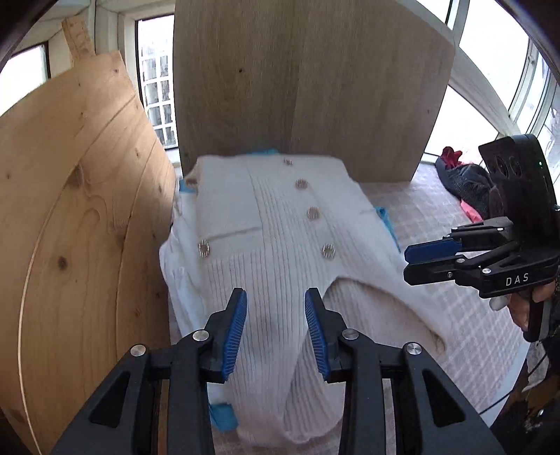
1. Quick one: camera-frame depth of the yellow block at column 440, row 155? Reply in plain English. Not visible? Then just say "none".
none
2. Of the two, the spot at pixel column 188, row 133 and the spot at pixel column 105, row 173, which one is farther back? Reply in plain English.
That would be the spot at pixel column 188, row 133.
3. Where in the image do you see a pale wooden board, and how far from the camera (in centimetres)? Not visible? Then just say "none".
column 308, row 88, 22.4 cm
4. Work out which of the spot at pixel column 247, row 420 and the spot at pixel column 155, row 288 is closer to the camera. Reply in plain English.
The spot at pixel column 247, row 420 is closer.
